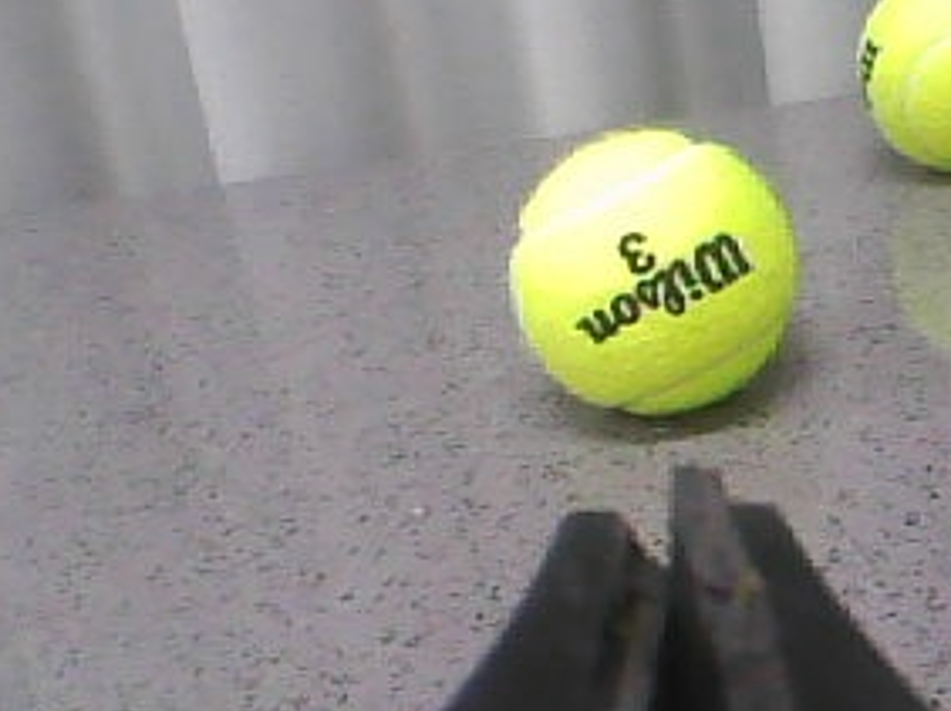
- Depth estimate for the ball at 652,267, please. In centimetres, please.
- I'd say 36.6 centimetres.
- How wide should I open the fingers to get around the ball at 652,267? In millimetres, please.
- 64 millimetres wide.
